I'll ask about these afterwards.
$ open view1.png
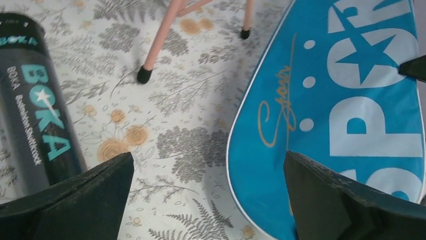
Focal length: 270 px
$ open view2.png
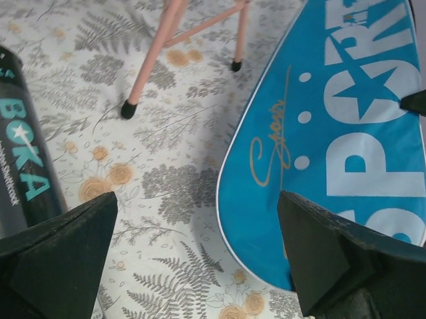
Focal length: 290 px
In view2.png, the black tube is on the left.
